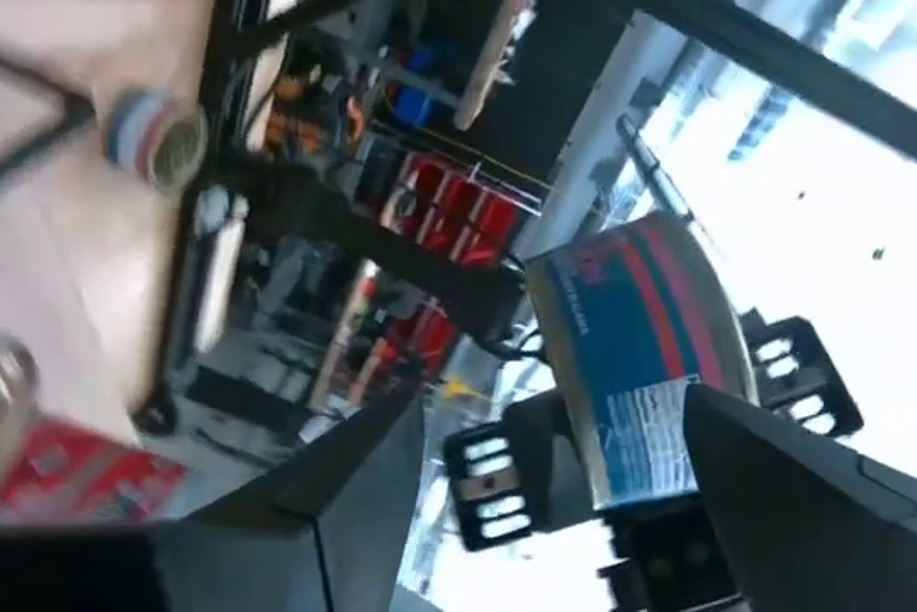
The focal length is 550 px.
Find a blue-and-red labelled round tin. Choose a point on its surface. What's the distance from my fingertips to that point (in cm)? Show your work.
Where the fingertips would meet: pixel (554, 402), depth ≈ 10.9 cm
Blue-and-red labelled round tin: pixel (155, 126), depth ≈ 46.9 cm
Ahead = object depth − fingertip depth = 46.9 − 10.9 = 36.0 cm
Right of the fingertips ≈ -30.8 cm
Down from the fingertips ≈ -17.6 cm
Total distance = √(ahead² + right² + down²) = √(36.0² + (-30.8)² + (-17.6)²) = 50.5 cm
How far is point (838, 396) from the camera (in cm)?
23.7
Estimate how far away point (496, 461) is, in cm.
26.2
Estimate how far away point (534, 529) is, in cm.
24.3
